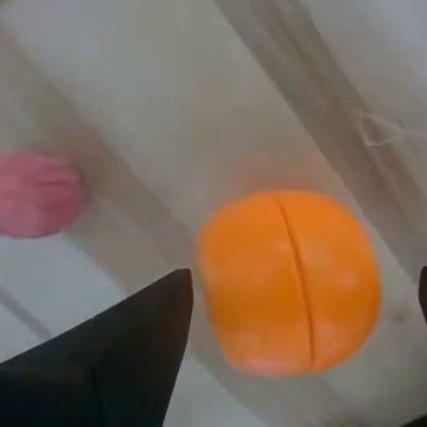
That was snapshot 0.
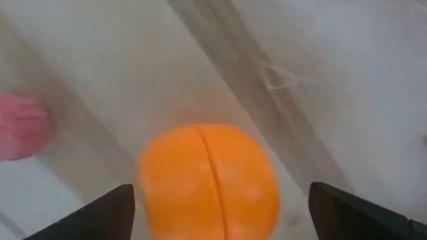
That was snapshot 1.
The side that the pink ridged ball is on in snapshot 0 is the left.
